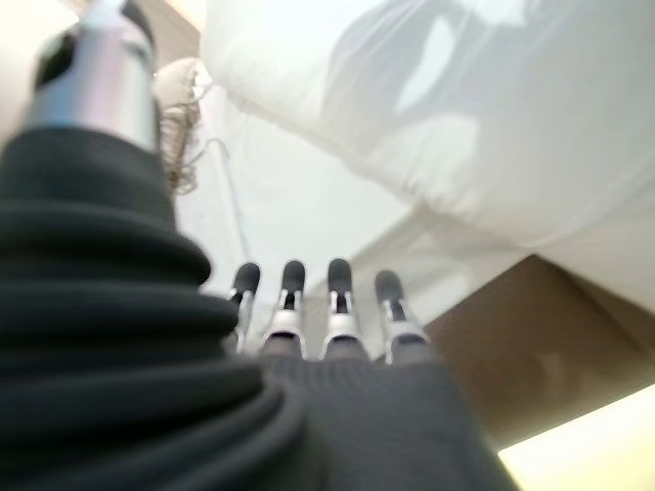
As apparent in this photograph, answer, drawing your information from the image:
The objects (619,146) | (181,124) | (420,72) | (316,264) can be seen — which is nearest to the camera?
(619,146)

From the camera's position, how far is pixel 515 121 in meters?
0.233

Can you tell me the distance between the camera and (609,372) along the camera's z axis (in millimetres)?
317

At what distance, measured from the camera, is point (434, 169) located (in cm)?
27.8

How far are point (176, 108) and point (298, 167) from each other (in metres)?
0.831

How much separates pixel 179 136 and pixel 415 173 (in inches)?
36.66

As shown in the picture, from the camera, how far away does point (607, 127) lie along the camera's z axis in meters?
0.202

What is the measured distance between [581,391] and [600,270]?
17.8 centimetres

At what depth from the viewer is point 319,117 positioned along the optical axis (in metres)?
0.386

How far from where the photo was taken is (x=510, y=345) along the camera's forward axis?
1.202ft

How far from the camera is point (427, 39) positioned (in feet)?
0.917

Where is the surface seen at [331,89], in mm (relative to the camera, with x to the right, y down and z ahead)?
(38, -186, 356)

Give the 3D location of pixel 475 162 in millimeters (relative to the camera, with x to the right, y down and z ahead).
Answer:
(146, -72, 253)

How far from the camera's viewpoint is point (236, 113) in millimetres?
793

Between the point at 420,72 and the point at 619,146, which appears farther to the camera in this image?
the point at 420,72

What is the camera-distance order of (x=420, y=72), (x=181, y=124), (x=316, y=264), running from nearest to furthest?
(x=420, y=72), (x=316, y=264), (x=181, y=124)

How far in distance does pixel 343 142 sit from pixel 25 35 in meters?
2.010

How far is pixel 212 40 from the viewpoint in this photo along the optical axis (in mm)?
662

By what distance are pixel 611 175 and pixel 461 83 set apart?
0.129 m

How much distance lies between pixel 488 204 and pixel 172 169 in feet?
2.883

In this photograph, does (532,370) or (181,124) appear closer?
(532,370)

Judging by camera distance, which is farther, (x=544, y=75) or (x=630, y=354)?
(x=630, y=354)

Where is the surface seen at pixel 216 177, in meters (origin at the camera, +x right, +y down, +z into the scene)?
(-0.196, -0.172, 0.731)
